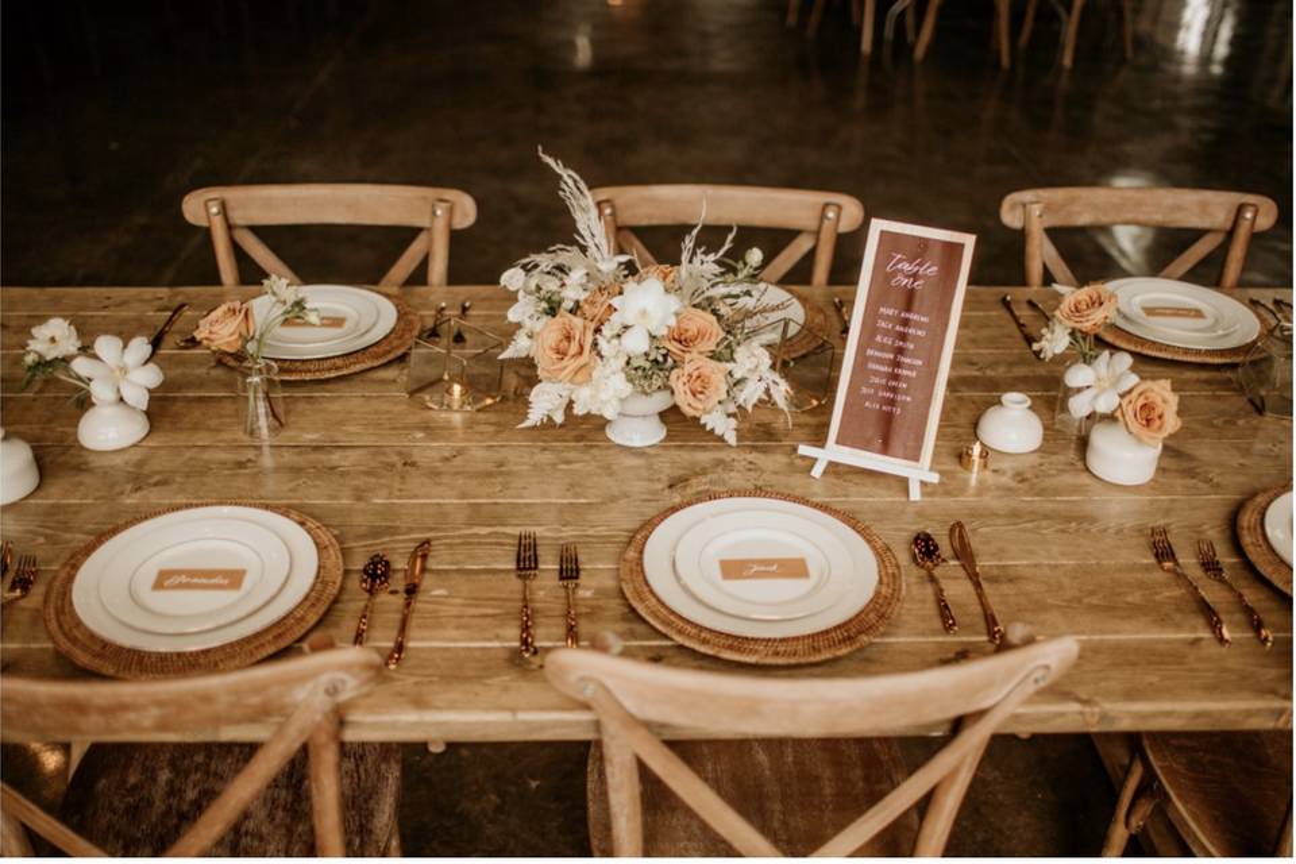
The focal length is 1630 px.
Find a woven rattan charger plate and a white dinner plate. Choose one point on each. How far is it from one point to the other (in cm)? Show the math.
Woven rattan charger plate: pixel (188, 660), depth ≈ 174.6 cm
White dinner plate: pixel (209, 636), depth ≈ 177.1 cm
Difference in the image plane ≈ 2.8 cm
Depth difference = 177.1 − 174.6 = 2.5 cm
Distance = √(difference in the image plane² + depth difference²) = √(2.8² + 2.5²) = 3.8 cm
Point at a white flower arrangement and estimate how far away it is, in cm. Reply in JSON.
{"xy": [637, 326], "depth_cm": 196.1}
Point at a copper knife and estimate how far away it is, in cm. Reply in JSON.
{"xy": [409, 598], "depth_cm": 185.1}
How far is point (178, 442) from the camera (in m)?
2.13
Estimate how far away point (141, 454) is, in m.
2.10
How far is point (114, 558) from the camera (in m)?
1.88
